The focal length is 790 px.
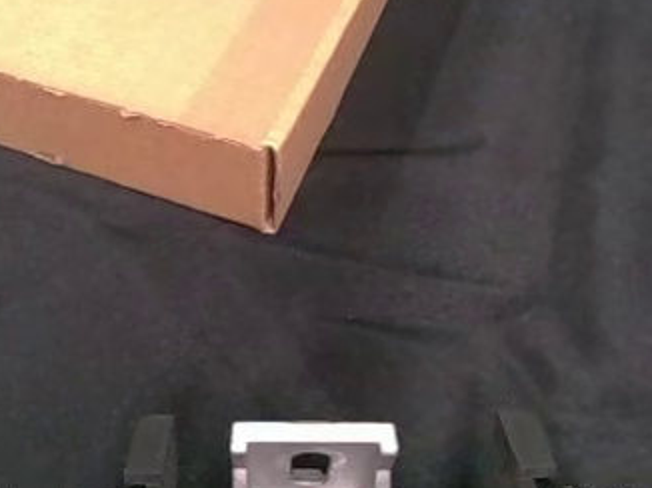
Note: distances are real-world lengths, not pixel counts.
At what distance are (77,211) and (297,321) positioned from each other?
0.260 feet

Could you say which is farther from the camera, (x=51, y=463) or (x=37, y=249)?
(x=37, y=249)

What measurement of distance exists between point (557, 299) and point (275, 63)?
13.0cm

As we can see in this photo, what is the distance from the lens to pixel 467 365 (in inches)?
9.01

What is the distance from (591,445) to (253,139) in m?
0.139

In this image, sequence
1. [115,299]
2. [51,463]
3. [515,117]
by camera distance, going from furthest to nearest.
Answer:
1. [515,117]
2. [115,299]
3. [51,463]

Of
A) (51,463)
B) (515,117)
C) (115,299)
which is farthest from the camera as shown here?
(515,117)

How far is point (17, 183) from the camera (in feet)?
0.825

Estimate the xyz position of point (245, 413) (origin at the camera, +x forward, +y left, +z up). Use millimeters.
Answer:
(216, 22, -45)

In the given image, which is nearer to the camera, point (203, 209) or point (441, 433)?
point (441, 433)

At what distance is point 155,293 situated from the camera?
0.767 feet

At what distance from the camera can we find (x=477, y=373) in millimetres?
228

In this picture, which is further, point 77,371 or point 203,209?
point 203,209

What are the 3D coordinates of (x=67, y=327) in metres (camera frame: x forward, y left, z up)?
(0.225, 0.074, -0.024)

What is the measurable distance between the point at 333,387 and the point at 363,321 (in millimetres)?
22

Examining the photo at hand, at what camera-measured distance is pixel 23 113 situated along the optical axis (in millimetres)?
239

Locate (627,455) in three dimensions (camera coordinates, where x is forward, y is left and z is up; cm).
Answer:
(21.8, -7.9, -5.5)

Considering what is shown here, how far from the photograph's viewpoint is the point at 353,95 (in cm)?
28.6

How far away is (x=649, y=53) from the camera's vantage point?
310mm

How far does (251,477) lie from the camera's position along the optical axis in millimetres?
185

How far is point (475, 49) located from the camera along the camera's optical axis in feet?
1.001

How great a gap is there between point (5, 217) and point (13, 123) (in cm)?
3.0

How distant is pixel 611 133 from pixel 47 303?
20.0 centimetres
